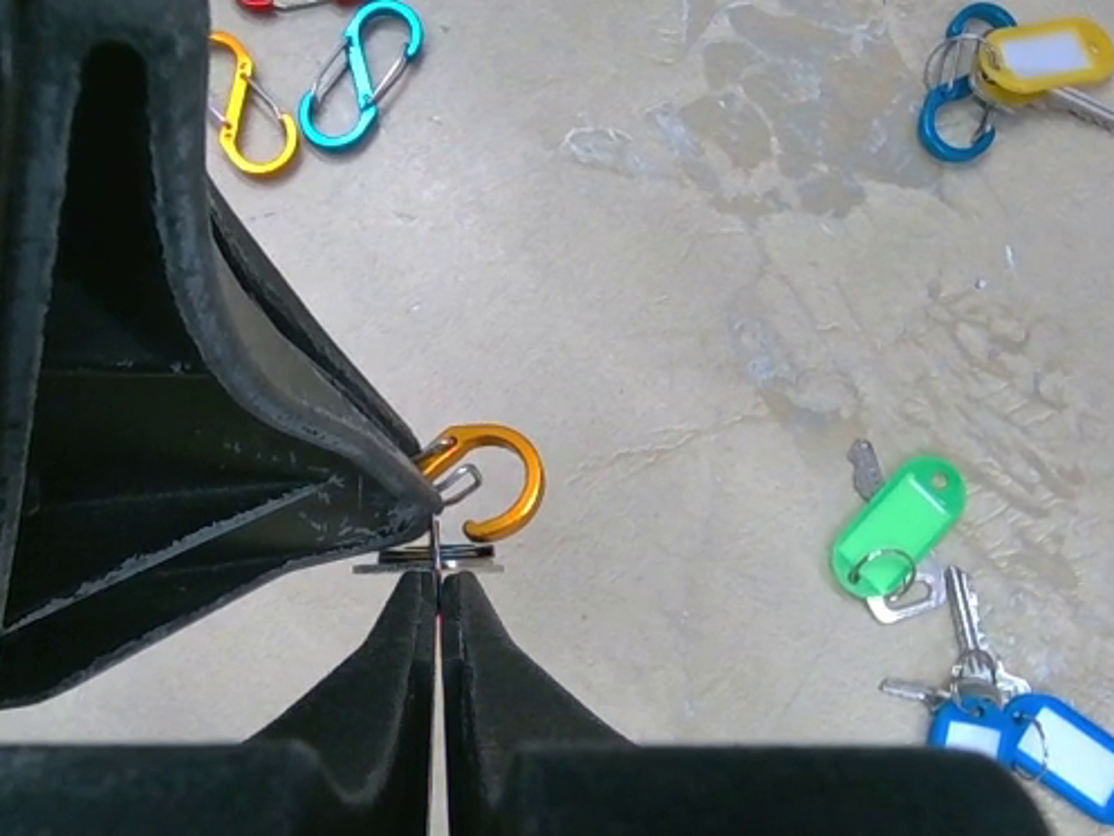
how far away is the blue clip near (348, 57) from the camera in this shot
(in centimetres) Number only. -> 26.9
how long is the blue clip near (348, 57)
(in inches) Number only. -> 2.0
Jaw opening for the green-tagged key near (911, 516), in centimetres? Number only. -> 2.2
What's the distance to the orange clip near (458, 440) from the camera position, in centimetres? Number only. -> 16.4
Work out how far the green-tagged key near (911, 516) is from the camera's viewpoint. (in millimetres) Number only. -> 253
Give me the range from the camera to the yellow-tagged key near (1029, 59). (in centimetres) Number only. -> 25.8
